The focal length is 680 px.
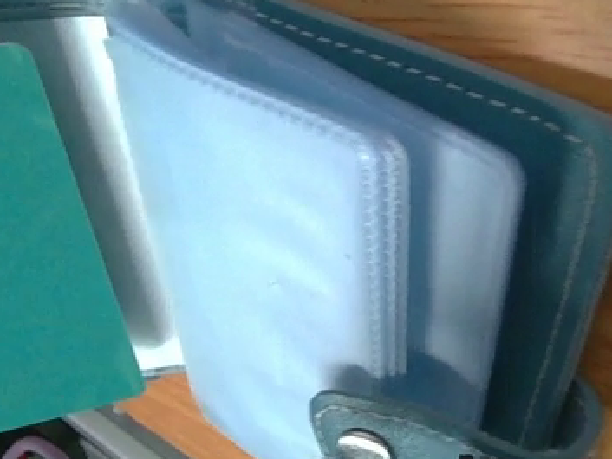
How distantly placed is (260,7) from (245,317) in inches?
1.94

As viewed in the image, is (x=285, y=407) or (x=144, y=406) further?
(x=144, y=406)

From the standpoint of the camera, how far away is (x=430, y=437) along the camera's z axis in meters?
0.091

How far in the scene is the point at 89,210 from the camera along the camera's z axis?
134 millimetres

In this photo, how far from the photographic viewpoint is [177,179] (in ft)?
0.356

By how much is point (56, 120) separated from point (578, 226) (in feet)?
0.297

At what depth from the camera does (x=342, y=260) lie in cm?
8.8

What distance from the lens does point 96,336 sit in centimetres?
14.4

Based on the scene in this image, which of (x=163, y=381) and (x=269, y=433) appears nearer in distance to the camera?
(x=269, y=433)

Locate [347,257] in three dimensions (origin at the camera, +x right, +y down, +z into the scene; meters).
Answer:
(0.005, 0.004, 0.087)

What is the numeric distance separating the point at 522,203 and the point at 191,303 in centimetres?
7.2

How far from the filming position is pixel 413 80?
0.278 ft

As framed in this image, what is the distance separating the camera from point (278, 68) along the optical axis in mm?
86

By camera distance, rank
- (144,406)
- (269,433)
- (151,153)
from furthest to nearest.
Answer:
(144,406), (269,433), (151,153)

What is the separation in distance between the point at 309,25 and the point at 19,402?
105mm

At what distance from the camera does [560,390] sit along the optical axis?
8.9 cm

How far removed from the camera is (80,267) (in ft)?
0.445

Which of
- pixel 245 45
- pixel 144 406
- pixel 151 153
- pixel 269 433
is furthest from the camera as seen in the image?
pixel 144 406

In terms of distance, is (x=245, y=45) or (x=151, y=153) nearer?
(x=245, y=45)

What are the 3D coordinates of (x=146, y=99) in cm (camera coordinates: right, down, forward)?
(-2.3, -1.9, 10.2)

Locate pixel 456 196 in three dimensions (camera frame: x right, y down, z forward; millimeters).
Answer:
(17, -4, 76)

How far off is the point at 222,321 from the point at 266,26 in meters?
0.051
